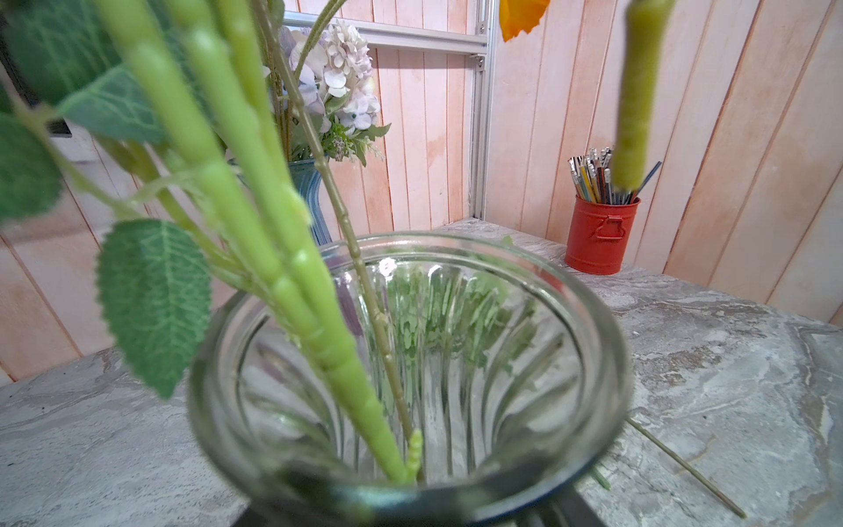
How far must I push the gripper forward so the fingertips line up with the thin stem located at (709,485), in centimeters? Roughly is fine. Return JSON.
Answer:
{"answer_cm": 7}
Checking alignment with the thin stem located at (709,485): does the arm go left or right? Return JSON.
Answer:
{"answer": "right"}
